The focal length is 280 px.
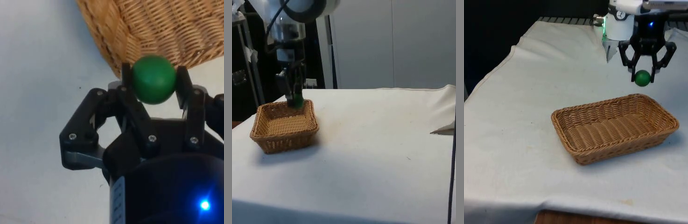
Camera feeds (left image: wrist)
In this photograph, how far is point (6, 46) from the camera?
388mm

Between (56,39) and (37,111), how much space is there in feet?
0.406

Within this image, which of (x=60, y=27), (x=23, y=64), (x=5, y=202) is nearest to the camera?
(x=60, y=27)

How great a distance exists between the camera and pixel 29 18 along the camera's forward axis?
0.366 meters

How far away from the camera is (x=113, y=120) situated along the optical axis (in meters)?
0.460

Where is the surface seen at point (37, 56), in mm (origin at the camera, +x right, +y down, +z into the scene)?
(-102, -76, 396)

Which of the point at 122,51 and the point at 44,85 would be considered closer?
the point at 122,51

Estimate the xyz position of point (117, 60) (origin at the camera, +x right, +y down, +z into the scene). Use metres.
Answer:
(0.007, -0.059, 0.330)

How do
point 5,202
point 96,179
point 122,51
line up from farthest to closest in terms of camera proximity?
point 5,202
point 96,179
point 122,51

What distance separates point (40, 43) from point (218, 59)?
0.803ft

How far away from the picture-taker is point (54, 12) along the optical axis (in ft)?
1.188

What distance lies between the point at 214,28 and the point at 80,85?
0.646ft

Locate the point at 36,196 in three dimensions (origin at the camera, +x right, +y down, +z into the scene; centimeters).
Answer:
(-14.9, 16.7, 56.8)

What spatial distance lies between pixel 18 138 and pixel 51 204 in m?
0.182

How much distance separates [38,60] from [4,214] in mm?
369

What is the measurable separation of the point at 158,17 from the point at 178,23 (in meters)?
0.025

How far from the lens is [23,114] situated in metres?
0.451

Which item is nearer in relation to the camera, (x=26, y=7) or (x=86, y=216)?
(x=26, y=7)

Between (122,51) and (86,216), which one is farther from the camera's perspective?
(86,216)

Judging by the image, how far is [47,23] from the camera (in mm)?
370

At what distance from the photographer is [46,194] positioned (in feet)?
1.856

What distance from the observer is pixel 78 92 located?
42.9 centimetres

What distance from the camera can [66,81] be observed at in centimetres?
41.8
